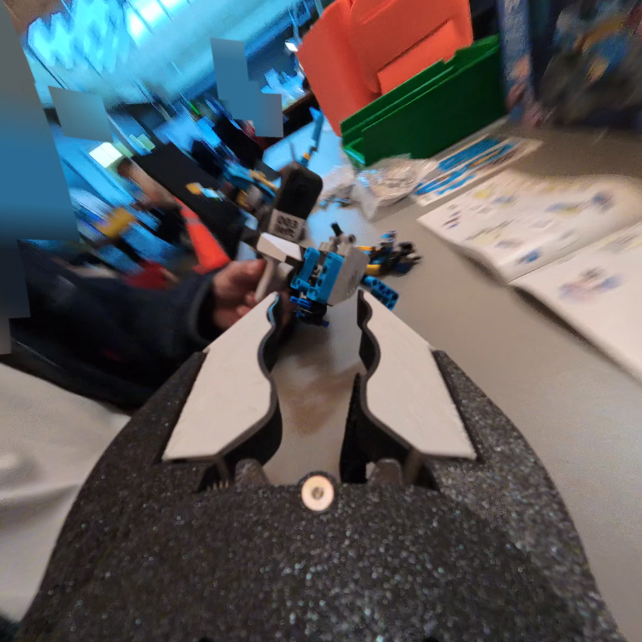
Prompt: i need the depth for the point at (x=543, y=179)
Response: The depth is 12.8 in.

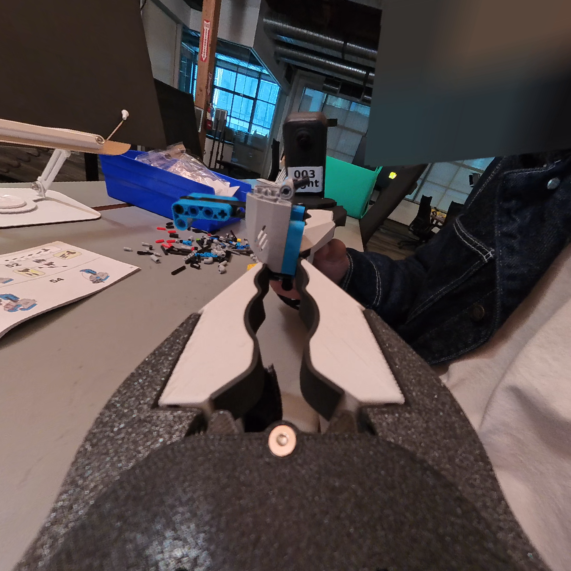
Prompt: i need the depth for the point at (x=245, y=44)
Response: The depth is 171.5 in.

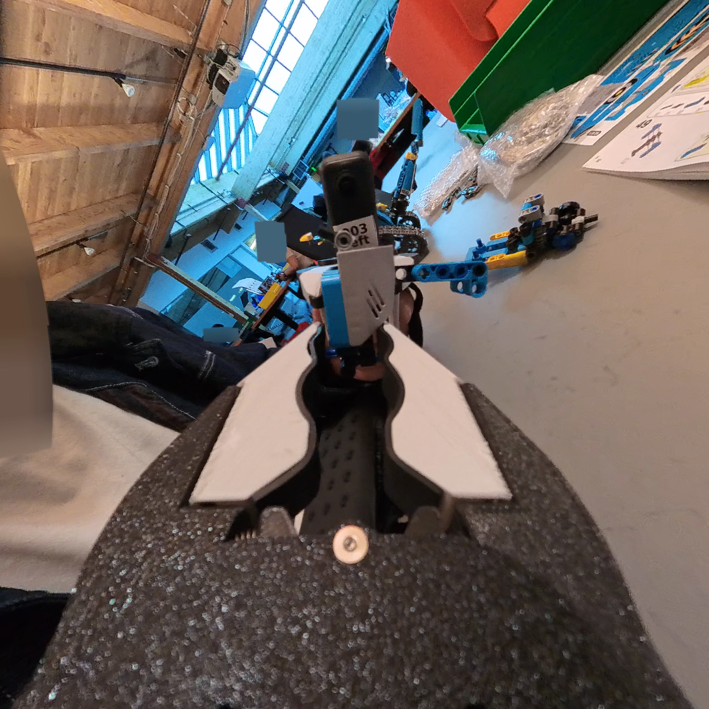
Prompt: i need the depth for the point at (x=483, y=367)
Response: The depth is 9.3 in.

